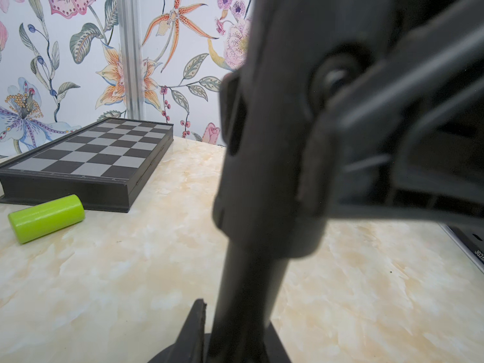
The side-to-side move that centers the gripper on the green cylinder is 183 millimeters left.
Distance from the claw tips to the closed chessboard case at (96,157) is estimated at 308 millimeters.
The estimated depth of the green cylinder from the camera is 219 millimeters.
